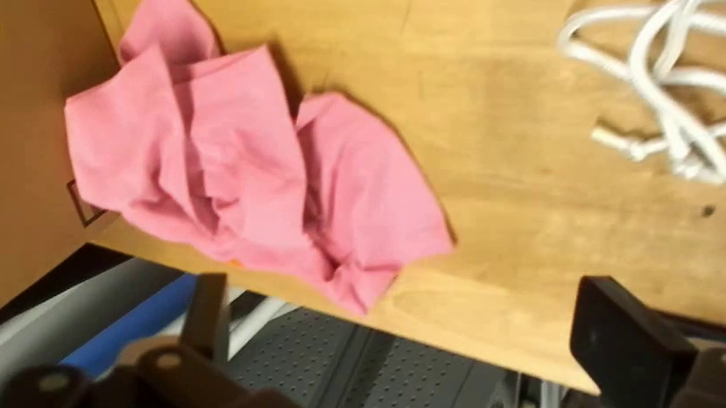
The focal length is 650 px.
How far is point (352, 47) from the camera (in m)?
0.375
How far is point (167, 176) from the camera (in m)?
0.438
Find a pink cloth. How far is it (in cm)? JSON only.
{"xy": [300, 198], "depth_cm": 40.4}
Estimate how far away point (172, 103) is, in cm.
40.9
